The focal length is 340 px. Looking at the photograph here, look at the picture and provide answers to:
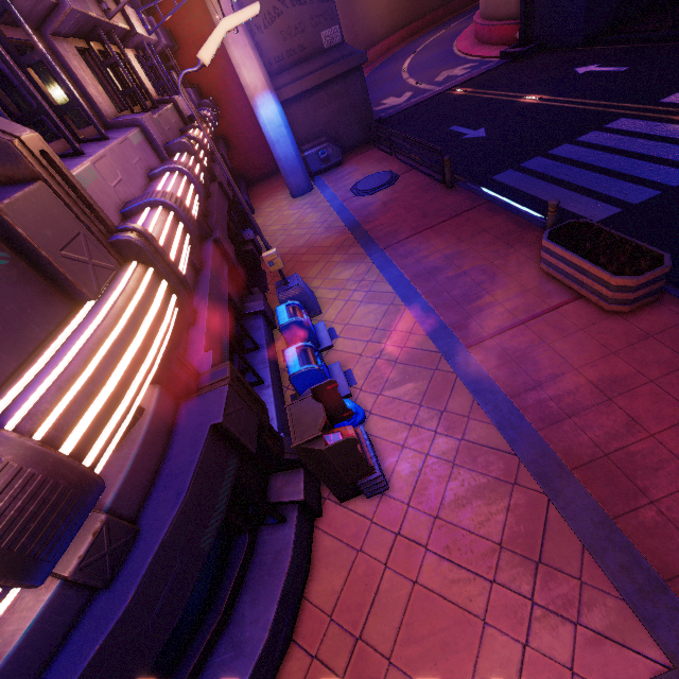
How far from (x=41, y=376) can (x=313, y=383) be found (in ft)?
16.1

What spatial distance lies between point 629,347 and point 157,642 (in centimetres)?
760

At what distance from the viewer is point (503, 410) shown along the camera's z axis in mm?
5812

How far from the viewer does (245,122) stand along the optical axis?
762 inches

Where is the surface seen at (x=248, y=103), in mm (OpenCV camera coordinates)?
(-5039, -13113, 18859)

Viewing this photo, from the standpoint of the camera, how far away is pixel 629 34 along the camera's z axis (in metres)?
17.2

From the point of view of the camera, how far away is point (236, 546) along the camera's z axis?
15.4 ft

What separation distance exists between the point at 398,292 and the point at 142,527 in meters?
7.41

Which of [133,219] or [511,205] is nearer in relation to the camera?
[133,219]

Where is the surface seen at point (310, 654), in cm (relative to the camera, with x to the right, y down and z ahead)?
(-38, 410, 443)

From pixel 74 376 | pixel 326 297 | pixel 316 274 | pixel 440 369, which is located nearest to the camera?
pixel 74 376

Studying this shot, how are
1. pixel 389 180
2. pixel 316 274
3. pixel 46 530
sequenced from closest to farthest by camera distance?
pixel 46 530 → pixel 316 274 → pixel 389 180

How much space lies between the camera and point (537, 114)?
14.6 meters

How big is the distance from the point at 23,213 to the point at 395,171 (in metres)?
15.1

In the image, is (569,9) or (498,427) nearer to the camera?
(498,427)

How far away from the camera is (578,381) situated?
226 inches

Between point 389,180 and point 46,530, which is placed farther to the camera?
point 389,180

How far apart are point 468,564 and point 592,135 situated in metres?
14.3

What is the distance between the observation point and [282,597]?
445 cm

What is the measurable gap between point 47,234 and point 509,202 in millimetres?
11301

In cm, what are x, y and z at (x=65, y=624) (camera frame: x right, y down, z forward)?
(-208, 216, 258)

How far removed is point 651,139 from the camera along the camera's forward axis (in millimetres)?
10391

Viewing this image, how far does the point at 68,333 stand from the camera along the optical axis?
2.25 m
